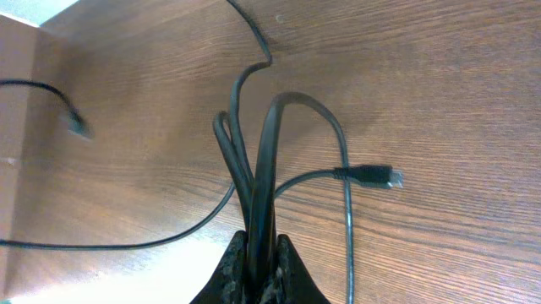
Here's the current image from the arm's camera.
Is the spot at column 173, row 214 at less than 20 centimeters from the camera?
No.
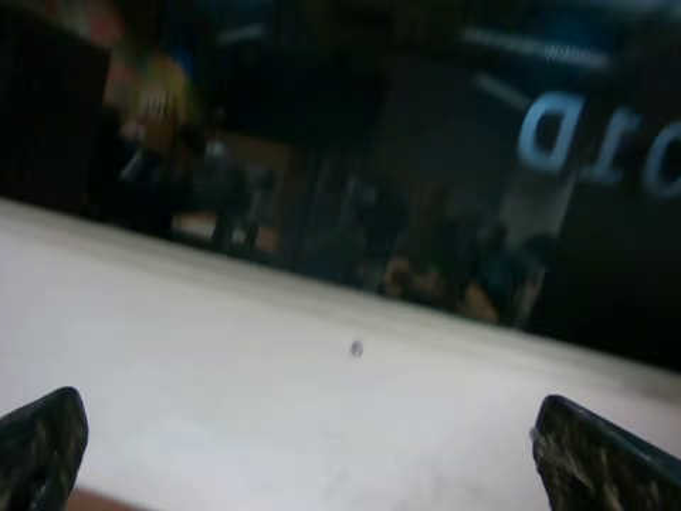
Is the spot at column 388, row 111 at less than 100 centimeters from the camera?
Yes.
